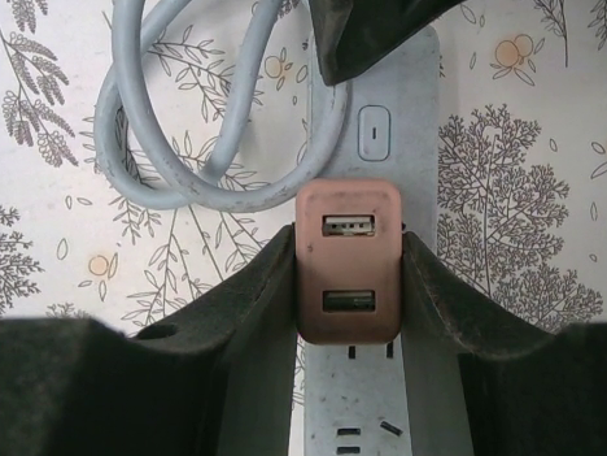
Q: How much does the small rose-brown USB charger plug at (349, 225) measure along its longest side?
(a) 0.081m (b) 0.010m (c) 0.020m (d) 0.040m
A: d
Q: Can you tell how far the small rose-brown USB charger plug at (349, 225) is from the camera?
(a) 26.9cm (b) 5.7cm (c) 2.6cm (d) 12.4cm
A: d
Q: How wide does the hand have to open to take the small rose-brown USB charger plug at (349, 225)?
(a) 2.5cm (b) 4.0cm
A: a
